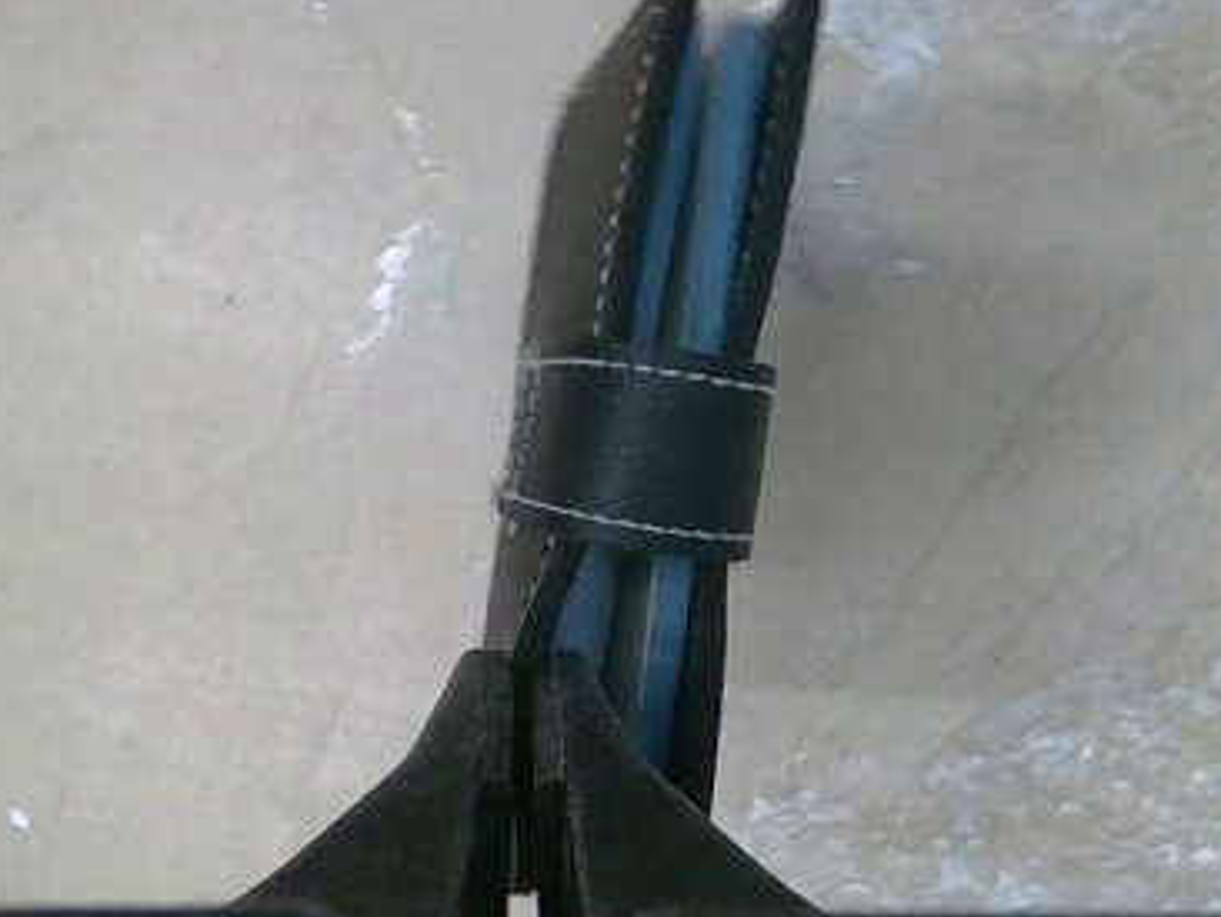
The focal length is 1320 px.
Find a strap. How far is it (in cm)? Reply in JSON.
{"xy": [635, 455], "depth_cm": 13.9}
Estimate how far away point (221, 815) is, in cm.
29.9
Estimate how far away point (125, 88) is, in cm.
27.0
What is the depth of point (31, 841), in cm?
31.6
